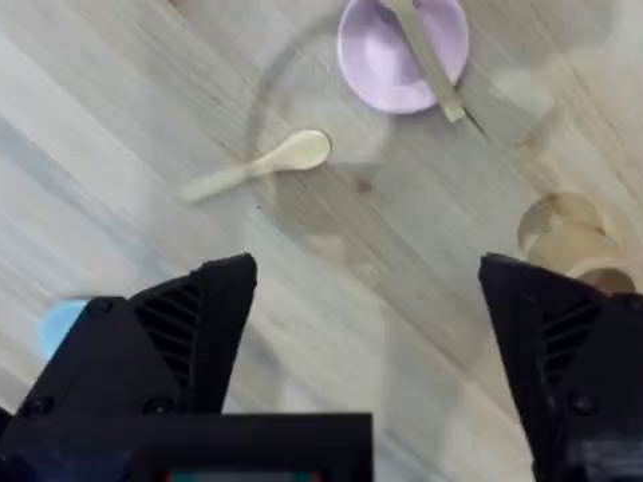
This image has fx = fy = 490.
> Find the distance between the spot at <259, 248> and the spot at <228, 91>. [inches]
4.4 inches
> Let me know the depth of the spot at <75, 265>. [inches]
15.3 inches
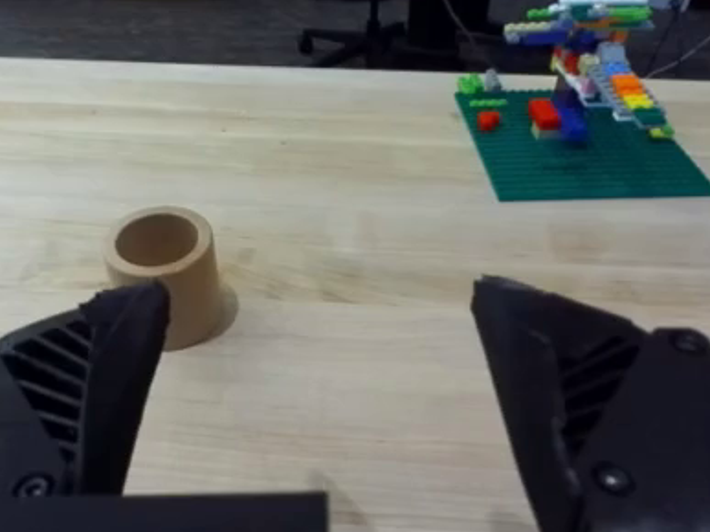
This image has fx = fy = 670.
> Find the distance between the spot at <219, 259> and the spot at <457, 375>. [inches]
6.6 inches
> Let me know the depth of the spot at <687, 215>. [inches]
18.9 inches
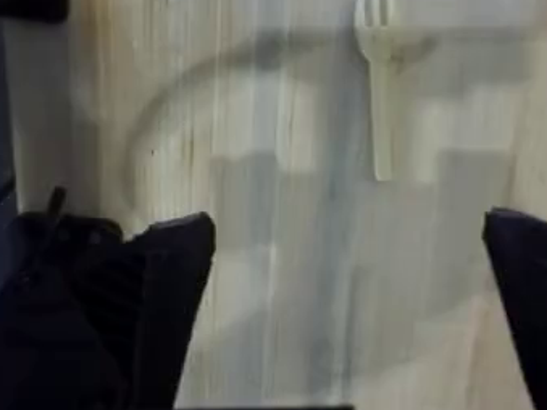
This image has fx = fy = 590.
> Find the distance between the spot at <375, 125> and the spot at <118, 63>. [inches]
6.3 inches
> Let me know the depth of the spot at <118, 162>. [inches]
15.4 inches
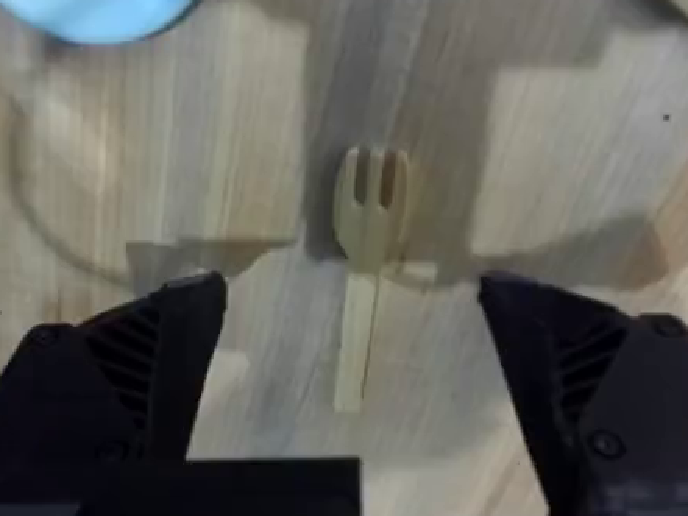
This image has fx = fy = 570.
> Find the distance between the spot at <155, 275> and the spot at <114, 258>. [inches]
0.6 inches
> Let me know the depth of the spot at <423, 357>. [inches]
8.8 inches
